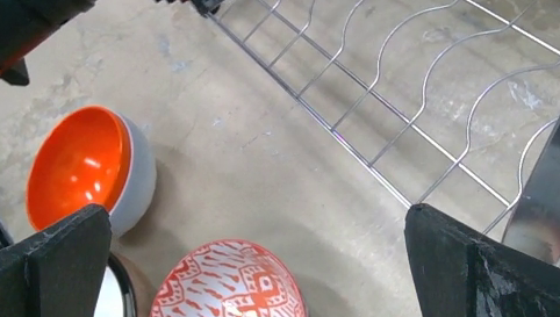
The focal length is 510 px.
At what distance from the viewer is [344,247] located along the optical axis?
349mm

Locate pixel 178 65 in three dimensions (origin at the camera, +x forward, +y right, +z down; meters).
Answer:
(0.489, -0.099, -0.090)

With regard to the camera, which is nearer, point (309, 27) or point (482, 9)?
point (482, 9)

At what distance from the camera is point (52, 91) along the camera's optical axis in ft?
1.881

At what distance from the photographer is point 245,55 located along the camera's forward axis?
1.486ft

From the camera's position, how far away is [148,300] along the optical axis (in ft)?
1.145

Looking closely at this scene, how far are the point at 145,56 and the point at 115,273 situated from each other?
25.5 cm

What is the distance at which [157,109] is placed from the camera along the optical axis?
48.2 cm

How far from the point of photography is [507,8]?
355 millimetres

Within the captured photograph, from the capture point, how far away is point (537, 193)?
0.146 m

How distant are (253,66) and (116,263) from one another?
0.203 metres

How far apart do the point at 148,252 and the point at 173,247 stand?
27 mm

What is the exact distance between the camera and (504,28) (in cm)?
34.9

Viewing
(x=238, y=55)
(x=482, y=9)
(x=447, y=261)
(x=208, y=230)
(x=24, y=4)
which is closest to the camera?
(x=447, y=261)

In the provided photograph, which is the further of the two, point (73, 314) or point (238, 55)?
point (238, 55)

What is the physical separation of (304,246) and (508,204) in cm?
13.6

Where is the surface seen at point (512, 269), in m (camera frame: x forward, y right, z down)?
(0.093, 0.043, 0.020)

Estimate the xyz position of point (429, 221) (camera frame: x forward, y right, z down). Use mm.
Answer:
(132, 39, 16)

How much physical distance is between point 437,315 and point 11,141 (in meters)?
0.579

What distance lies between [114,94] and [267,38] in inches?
7.10

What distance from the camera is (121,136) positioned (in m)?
0.385

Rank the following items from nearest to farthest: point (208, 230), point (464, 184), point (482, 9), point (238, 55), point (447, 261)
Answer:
point (447, 261) < point (464, 184) < point (482, 9) < point (208, 230) < point (238, 55)

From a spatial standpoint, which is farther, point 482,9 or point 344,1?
point 344,1
